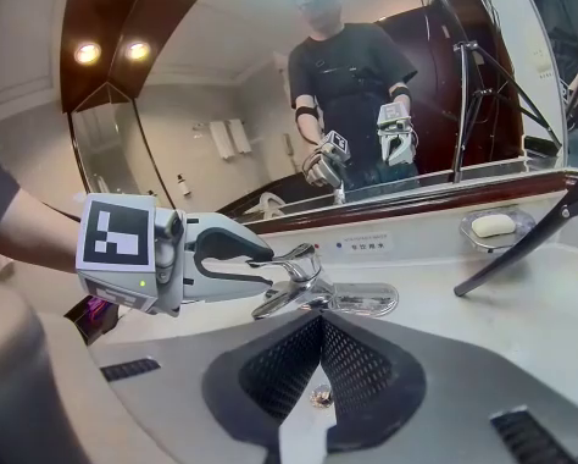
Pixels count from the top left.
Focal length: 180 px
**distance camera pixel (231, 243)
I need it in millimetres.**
Approx. 235 mm

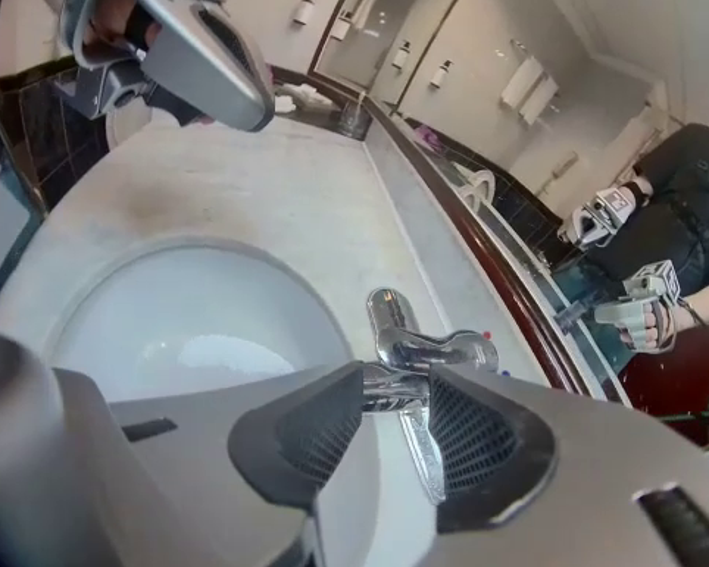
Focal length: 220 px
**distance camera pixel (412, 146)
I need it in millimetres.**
Approx. 419 mm

